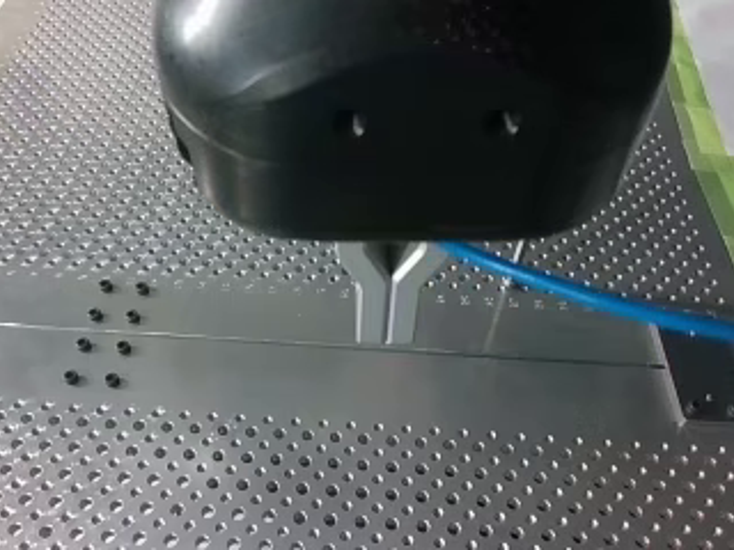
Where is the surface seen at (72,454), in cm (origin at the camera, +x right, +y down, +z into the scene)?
(-20.2, 12.4, 46.8)

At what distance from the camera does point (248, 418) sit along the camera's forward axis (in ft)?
1.621

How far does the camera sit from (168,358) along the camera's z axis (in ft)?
1.721

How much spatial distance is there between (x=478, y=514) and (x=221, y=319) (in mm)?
244

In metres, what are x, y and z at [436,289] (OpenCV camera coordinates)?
(0.059, 0.013, 0.588)

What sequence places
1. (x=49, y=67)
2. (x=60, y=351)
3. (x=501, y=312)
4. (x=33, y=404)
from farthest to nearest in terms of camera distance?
(x=49, y=67)
(x=501, y=312)
(x=60, y=351)
(x=33, y=404)

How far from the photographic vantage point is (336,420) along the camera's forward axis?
0.498 meters

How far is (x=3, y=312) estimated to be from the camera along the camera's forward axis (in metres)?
0.545

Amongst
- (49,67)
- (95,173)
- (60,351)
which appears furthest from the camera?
(49,67)

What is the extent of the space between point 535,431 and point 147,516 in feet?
0.894

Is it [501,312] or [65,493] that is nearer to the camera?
[65,493]

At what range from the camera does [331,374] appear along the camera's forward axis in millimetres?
524

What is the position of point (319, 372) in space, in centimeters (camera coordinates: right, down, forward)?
(-3.6, 7.4, 52.4)

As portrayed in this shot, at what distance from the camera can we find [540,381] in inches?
20.89

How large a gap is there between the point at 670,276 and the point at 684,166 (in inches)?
6.19

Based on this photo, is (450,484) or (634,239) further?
(634,239)

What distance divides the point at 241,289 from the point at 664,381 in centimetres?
33.7

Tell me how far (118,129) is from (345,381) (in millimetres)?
381

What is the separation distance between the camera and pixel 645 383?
53.5cm

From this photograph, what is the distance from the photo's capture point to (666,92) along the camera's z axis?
0.798 meters

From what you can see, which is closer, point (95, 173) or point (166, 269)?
point (166, 269)

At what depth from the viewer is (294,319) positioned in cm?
55.7

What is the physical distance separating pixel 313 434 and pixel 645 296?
0.306 metres
